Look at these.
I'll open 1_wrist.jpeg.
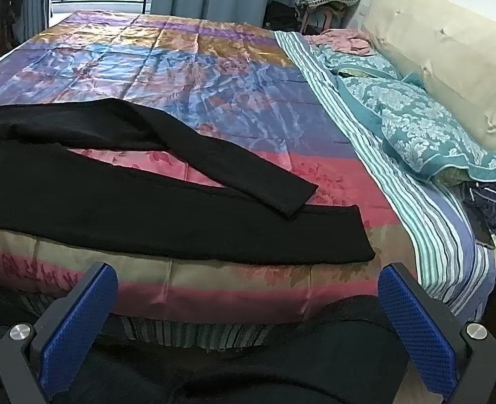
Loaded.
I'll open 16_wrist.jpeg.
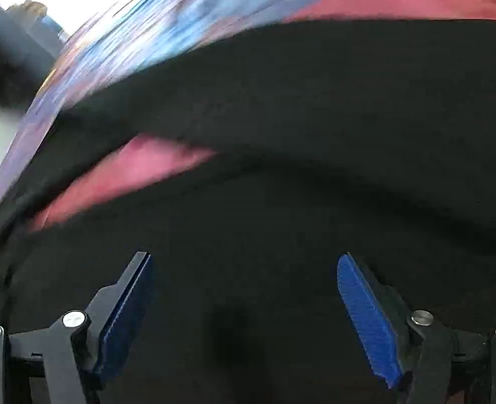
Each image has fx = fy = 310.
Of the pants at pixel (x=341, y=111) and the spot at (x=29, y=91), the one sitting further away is the spot at (x=29, y=91).
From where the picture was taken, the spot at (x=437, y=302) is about 10.2 cm away.
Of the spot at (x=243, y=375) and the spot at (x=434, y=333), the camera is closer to the spot at (x=434, y=333).
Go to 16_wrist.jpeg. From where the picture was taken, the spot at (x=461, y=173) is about 11.7 cm away.
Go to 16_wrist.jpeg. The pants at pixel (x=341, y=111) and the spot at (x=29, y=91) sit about 329.3 cm from each other.
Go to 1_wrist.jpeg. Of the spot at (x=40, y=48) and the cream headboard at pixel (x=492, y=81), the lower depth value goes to the cream headboard at pixel (x=492, y=81).
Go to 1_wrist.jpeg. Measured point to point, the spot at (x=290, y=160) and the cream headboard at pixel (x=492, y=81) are 86.5 cm apart.
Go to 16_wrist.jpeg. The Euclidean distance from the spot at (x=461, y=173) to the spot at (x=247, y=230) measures 11.3 cm.
